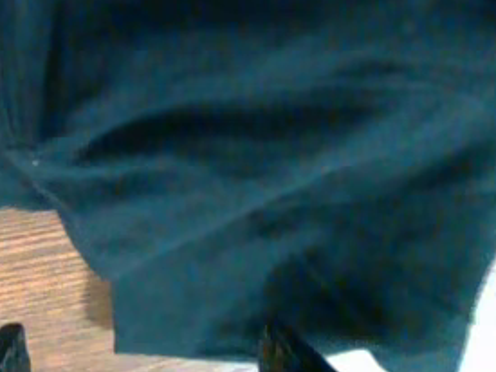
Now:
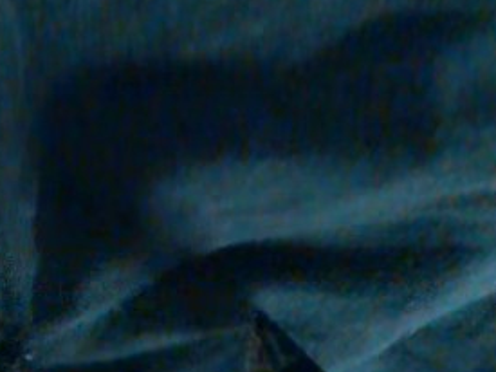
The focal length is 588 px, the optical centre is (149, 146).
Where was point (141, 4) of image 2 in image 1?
out of view
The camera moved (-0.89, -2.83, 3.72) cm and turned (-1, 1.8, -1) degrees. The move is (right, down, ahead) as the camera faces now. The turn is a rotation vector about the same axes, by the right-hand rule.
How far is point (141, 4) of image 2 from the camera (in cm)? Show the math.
Same point in image 1: out of view, so can't triangulate
Depth ≈ 9.3 cm
